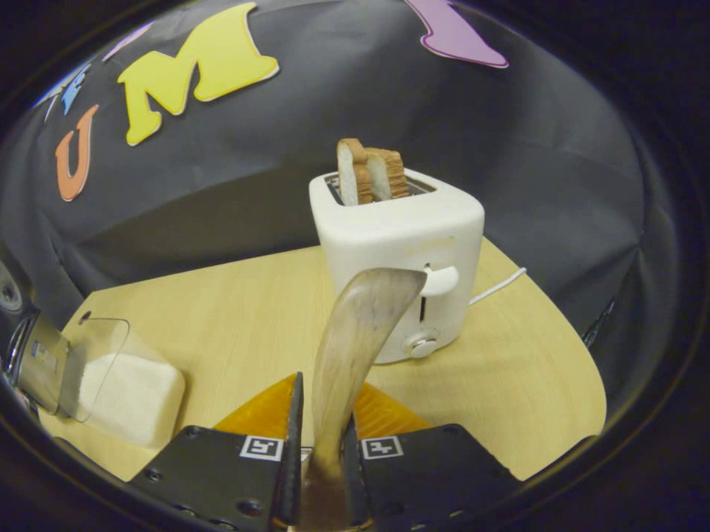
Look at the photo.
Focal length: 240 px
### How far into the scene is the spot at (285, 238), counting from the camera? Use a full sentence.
The distance between the lens and the spot at (285, 238) is 17.1 inches.

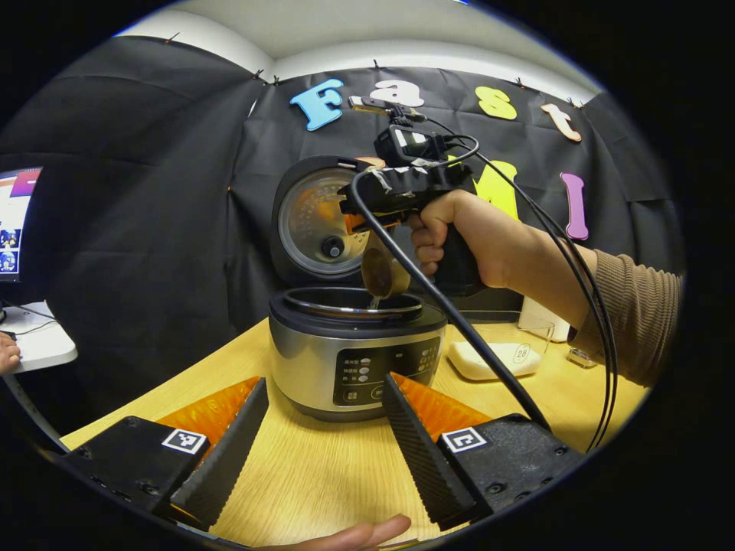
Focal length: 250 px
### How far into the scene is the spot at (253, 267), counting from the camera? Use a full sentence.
The distance between the lens and the spot at (253, 267) is 29.7 inches.

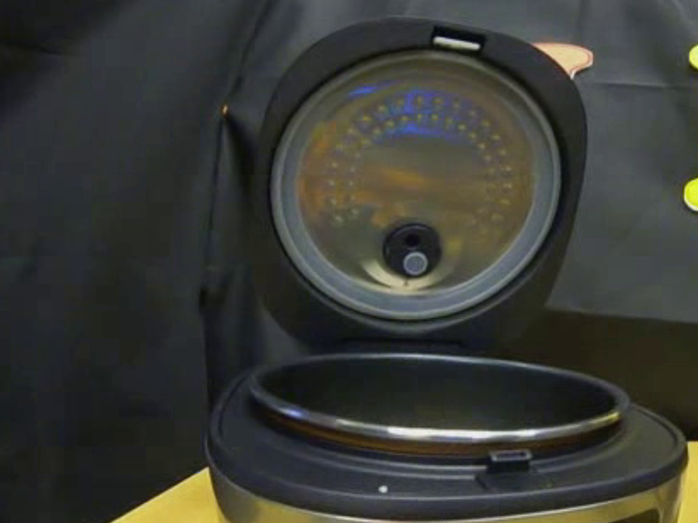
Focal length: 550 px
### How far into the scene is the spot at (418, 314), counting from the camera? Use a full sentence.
The distance between the lens and the spot at (418, 314) is 13.4 inches.

